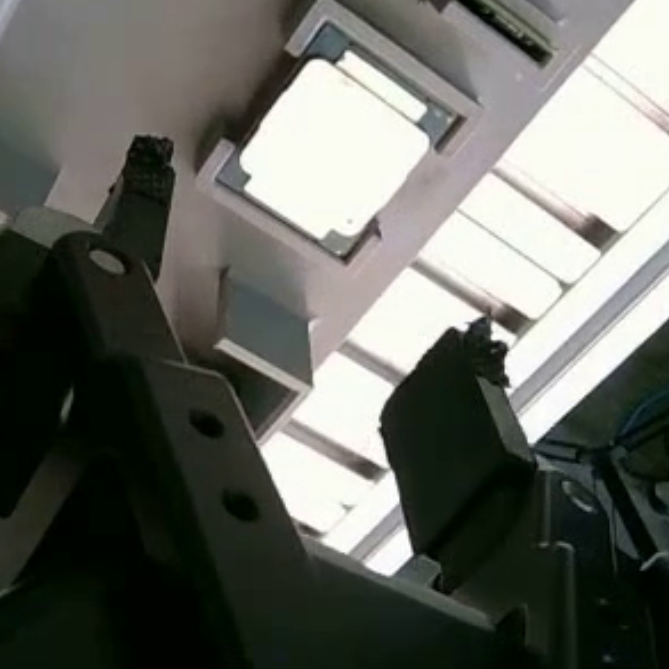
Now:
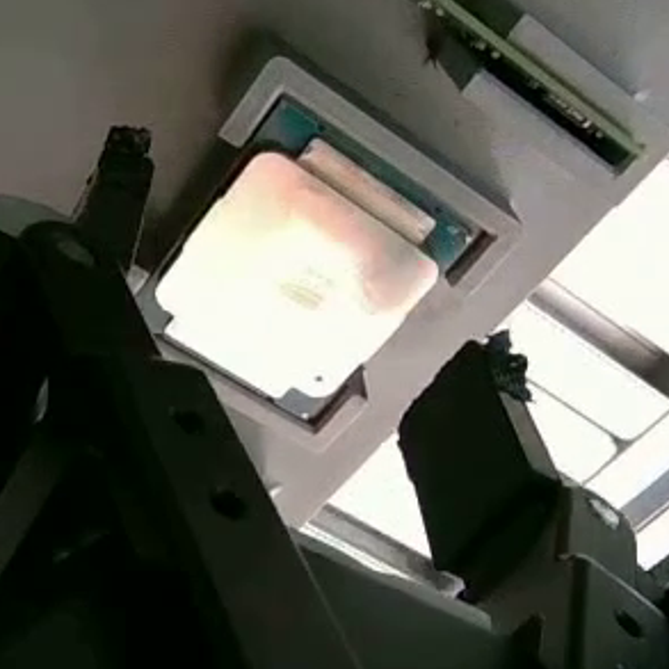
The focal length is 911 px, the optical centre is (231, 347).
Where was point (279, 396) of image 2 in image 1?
[322, 237]
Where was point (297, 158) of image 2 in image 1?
[335, 64]
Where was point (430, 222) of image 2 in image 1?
[423, 108]
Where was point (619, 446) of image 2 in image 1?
[564, 288]
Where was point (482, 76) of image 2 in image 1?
[453, 4]
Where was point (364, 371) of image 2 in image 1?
[378, 220]
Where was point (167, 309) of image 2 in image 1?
[247, 170]
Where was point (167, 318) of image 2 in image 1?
[246, 178]
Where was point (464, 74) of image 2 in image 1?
[443, 3]
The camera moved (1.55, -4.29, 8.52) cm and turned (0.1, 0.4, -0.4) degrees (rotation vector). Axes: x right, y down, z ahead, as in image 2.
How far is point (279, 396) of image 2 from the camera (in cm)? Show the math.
Same point in image 1: (322, 237)
Lens distortion: small
Without the rotation = (322, 237) rotated by (-0.1, -0.4, 0.4) degrees = (316, 239)
Shift in y = 239 - 396 = -157 px
Pixels from centre = 239 - 347 = -108 px
Depth = (focal length × move down - pixels from centre × move ahead) / shift = (911 × (-4.29) - (-108) × 8.52) / (-157) = (-3908.19 - (-920.16)) / (-157) = -2988.03 / (-157) = 19.0 cm
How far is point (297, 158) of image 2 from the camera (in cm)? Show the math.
Same point in image 1: (335, 64)
Lens distortion: small
Without the rotation = (335, 64) rotated by (-0.1, -0.4, 0.4) degrees = (330, 67)
Shift in y = 67 - 158 = -91 px
Pixels from centre = 67 - 347 = -280 px
Depth = (focal length × move down - pixels from centre × move ahead) / shift = (911 × (-4.29) - (-280) × 8.52) / (-91) = (-3908.19 - (-2385.6)) / (-91) = -1522.59 / (-91) = 16.7 cm
